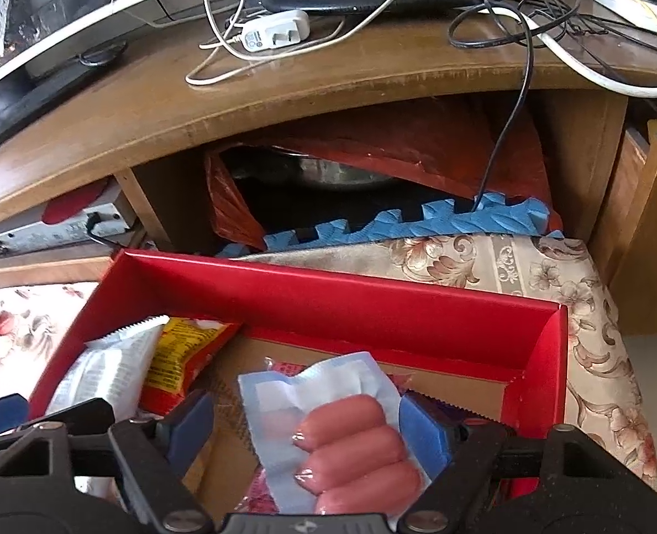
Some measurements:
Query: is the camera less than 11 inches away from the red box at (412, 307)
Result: Yep.
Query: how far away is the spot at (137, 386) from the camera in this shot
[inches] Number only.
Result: 7.5
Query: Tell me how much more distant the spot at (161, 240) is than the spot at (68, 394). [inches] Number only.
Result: 6.8
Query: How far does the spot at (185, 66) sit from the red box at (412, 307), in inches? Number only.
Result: 11.9
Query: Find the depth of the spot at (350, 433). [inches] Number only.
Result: 5.8
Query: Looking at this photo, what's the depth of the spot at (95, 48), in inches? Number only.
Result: 21.2
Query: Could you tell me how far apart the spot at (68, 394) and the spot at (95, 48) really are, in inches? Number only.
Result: 24.3
